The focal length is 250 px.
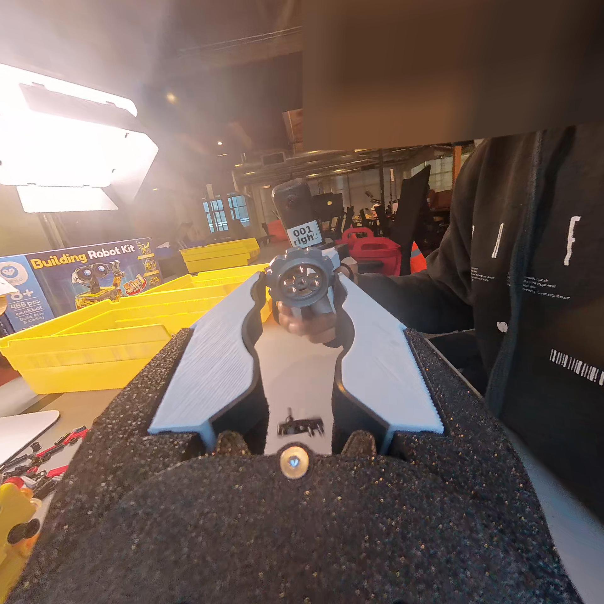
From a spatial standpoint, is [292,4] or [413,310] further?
[292,4]

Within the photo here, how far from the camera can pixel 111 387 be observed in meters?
0.390

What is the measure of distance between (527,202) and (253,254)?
100.2 centimetres

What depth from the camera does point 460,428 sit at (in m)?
0.062

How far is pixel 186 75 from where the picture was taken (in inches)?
128.30

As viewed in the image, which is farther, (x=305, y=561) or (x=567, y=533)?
(x=567, y=533)

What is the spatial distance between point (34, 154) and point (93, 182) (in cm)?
14.4

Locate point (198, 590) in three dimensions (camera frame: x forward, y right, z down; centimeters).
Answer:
(3.7, -1.5, 4.3)

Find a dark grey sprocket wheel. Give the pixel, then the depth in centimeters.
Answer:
[299,282], 13.9 centimeters

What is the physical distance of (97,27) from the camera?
8.357ft

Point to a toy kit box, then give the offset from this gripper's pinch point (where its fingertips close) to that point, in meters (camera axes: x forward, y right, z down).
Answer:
(81,277), offset (0.406, -0.485, -0.039)

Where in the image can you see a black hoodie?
[522, 294]

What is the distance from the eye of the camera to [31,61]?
2516mm

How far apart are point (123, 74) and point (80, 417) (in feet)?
14.301

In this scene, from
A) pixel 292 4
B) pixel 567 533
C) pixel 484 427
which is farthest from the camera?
pixel 292 4

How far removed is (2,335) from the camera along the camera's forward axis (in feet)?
1.588

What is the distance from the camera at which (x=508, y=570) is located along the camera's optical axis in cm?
3.9

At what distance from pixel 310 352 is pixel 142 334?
0.242 m

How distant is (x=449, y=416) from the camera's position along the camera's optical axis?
0.214 feet

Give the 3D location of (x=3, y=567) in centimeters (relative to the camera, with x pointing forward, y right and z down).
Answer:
(11.8, -13.9, 12.3)
